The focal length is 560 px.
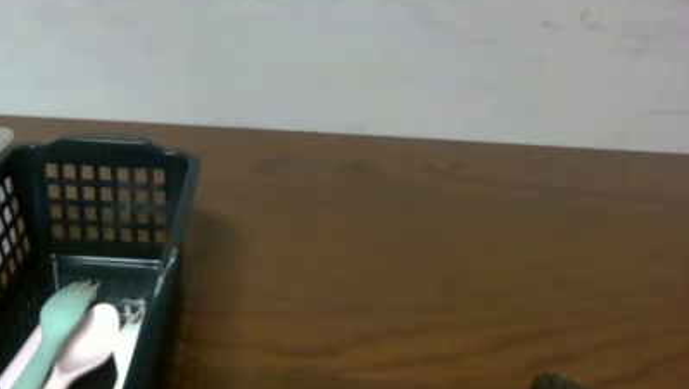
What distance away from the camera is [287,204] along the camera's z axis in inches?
18.88

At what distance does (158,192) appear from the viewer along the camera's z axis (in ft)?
1.157

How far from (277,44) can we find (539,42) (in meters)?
0.256

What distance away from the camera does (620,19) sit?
1.908 feet

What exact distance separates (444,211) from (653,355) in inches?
7.24

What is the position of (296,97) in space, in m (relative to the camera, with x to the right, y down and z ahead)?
(-0.052, -0.100, 0.581)

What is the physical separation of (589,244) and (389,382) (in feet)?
0.804

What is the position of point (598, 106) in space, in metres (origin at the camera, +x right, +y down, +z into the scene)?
(0.258, -0.091, 0.628)

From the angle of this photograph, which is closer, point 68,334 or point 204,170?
point 68,334

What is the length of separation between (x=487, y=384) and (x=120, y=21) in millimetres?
449

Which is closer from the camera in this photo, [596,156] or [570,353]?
[570,353]

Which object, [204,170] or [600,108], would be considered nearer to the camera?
[204,170]

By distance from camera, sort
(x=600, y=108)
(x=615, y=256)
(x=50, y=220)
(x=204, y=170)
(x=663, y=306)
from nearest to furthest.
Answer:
(x=50, y=220) < (x=663, y=306) < (x=615, y=256) < (x=204, y=170) < (x=600, y=108)

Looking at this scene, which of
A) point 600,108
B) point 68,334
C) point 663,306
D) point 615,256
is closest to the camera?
point 68,334

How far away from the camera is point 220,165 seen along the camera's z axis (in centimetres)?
52.5

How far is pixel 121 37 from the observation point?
53.0 centimetres

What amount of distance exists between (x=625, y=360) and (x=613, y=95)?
34.1cm

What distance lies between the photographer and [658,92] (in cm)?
62.7

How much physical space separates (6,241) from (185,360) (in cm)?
13.6

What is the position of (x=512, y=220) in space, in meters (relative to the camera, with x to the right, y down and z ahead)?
(0.139, 0.022, 0.504)

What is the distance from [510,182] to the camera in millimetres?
569

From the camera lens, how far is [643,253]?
1.587 ft

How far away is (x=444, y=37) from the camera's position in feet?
1.865
